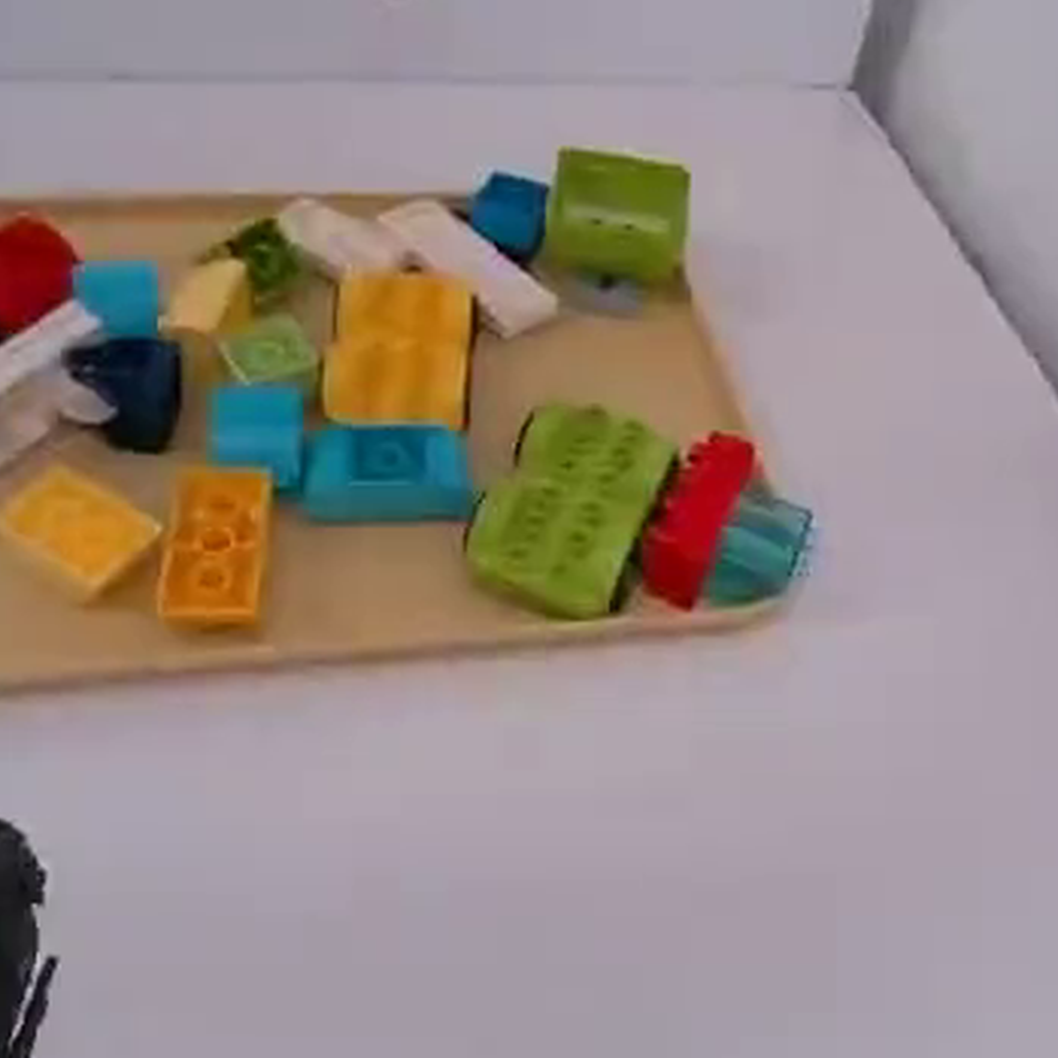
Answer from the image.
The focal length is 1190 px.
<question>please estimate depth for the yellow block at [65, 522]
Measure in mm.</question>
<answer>Around 406 mm.</answer>
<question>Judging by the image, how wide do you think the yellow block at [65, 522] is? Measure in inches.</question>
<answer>Somewhere near 1.3 in.</answer>
